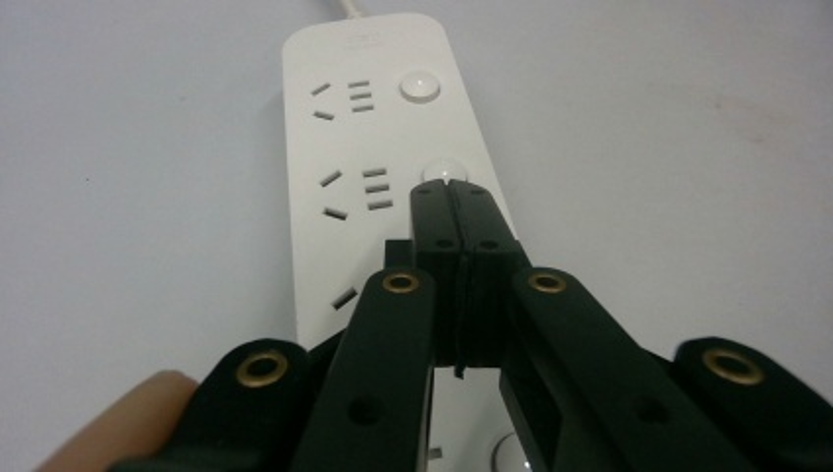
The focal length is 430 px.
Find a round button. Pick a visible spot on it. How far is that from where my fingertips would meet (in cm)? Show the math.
Where the fingertips would meet: at (454, 243), depth ≈ 11.2 cm
Round button: at (421, 83), depth ≈ 16.0 cm
Ahead = object depth − fingertip depth = 16.0 − 11.2 = 4.8 cm
Right of the fingertips ≈ -0.8 cm
Down from the fingertips ≈ -5.9 cm
Total distance = √(ahead² + right² + down²) = √(4.8² + (-0.8)² + (-5.9)²) = 7.6 cm
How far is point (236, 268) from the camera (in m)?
0.160
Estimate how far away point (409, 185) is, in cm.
14.0
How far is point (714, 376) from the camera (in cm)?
5.9
